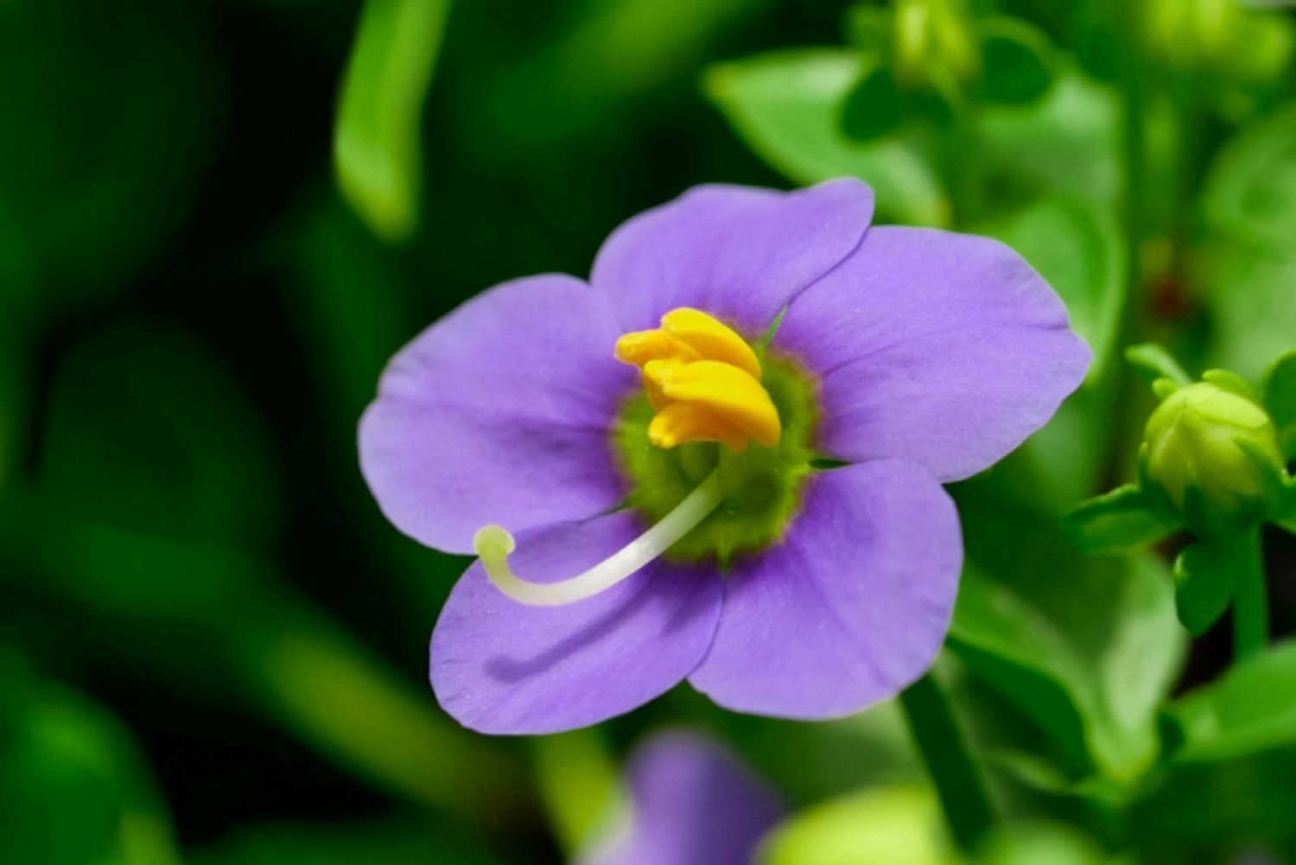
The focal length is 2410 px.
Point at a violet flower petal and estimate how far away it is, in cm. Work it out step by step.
Location: (933, 352)
Endpoints: (775, 339), (1086, 362)
Size in pixels = √((1086 − 775)² + (362 − 339)²) = 312 px
Real size ≈ 1.6 cm
Distance = focal length × real size / size in pixels = 2410 × 1.6 / 312 = 12.4 cm
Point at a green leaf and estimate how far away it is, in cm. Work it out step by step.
Location: (1068, 636)
Endpoints: (959, 496), (1156, 753)
Size in pixels = √((1156 − 959)² + (753 − 496)²) = 324 px
Real size ≈ 2.0 cm
Distance = focal length × real size / size in pixels = 2410 × 2.0 / 324 = 14.9 cm
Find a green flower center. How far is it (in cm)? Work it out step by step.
Location: (740, 473)
Endpoints: (637, 510), (813, 432)
Size in pixels = √((813 − 637)² + (510 − 432)²) = 193 px
Real size ≈ 1.0 cm
Distance = focal length × real size / size in pixels = 2410 × 1.0 / 193 = 12.5 cm
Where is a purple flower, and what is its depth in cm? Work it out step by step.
Location: (764, 512)
Endpoints: (427, 543), (1064, 315)
Size in pixels = √((1064 − 427)² + (543 − 315)²) = 677 px
Real size ≈ 3.5 cm
Distance = focal length × real size / size in pixels = 2410 × 3.5 / 677 = 12.5 cm
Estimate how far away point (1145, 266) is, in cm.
16.6
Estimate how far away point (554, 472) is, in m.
0.133
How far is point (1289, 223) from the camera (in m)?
0.158
